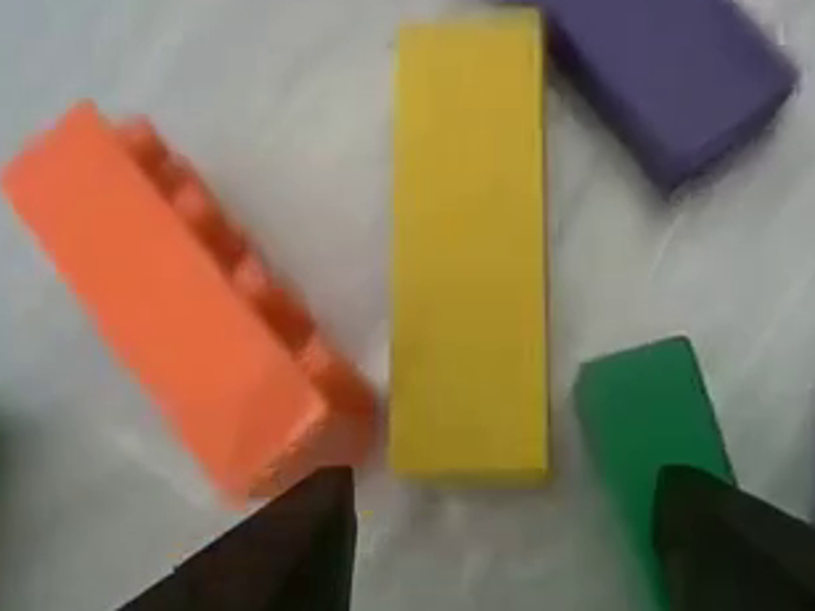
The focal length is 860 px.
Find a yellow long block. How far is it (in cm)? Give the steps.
Pixel: (467, 210)
Edges: (468, 19), (468, 477)
Size in the image = 477 - 19 = 458 px
Actual size ~ 7.4 cm
Distance = focal length * actual size / size in the image = 860 * 7.4 / 458 = 13.9 cm
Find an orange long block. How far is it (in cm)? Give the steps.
Pixel: (268, 403)
Edges: (122, 360), (253, 253)
Size in the image = sqrt((253 - 122)**2 + (360 - 253)**2) = 169 px
Actual size ~ 2.5 cm
Distance = focal length * actual size / size in the image = 860 * 2.5 / 169 = 12.7 cm
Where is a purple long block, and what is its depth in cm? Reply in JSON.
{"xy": [686, 78], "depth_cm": 13.4}
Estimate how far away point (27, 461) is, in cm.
15.7
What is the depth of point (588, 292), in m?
0.147
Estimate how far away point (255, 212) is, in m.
0.158
